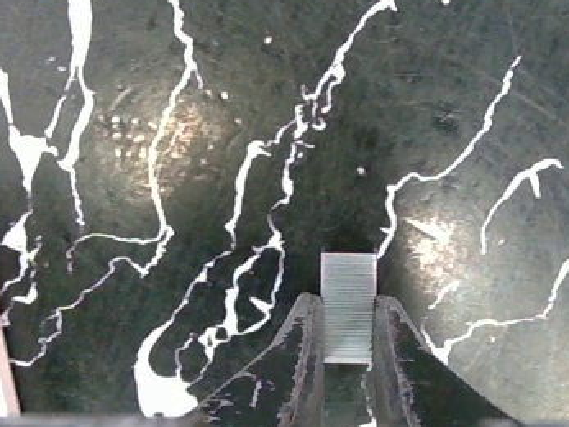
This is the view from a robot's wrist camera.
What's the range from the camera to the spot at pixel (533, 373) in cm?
15.2
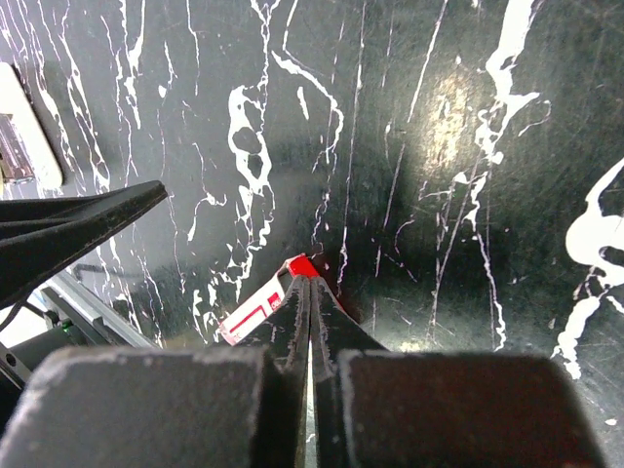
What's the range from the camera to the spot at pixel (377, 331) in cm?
14.8
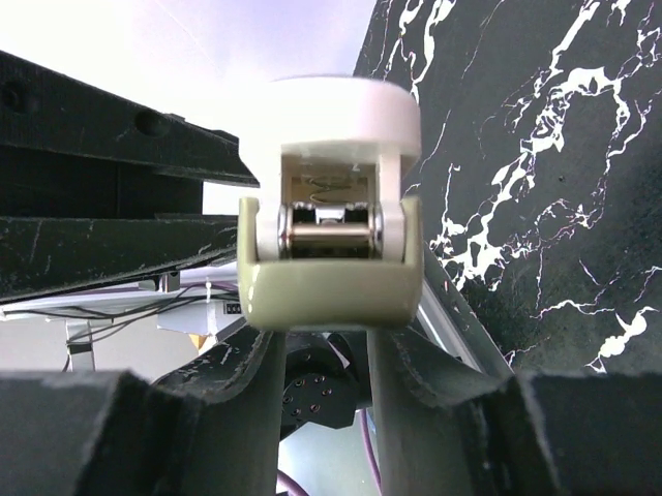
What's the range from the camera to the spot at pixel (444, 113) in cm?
30.1
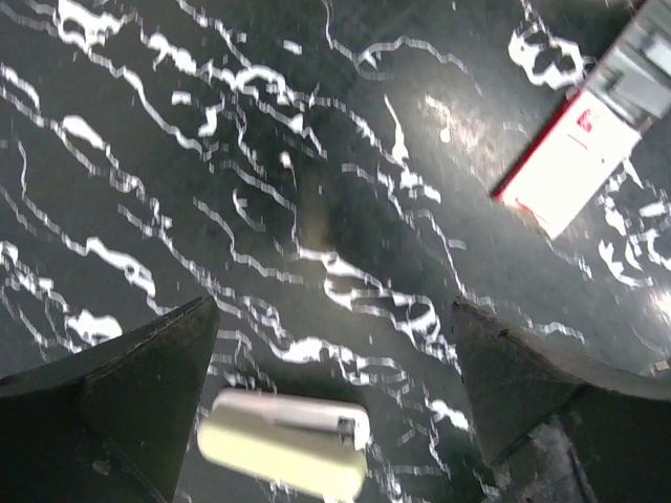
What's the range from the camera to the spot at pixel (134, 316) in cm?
27.0
